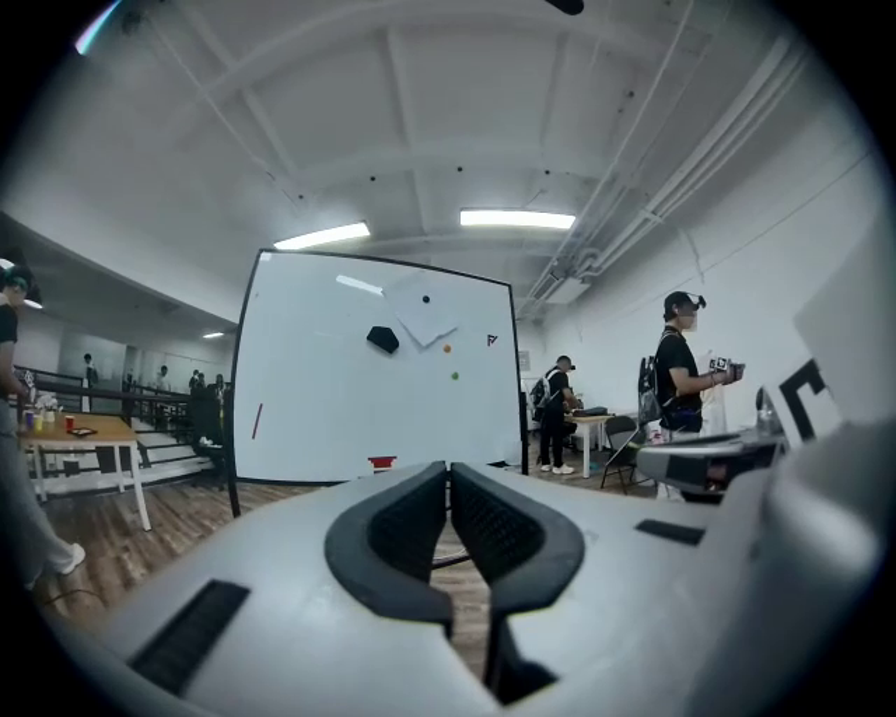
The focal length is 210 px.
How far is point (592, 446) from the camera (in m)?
3.253
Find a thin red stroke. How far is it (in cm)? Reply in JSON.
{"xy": [258, 419], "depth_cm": 56.9}
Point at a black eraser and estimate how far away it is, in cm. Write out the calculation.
Location: (384, 339)
Opposite edges: (370, 329), (398, 347)
Size in the image = √((398 - 370)² + (347 - 329)²) = 33 px
Real size ≈ 12.4 cm
Depth = focal length × real size / size in the image = 210 × 12.4 / 33 = 78.9 cm
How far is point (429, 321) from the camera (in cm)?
87.3
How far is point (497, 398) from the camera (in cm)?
94.0
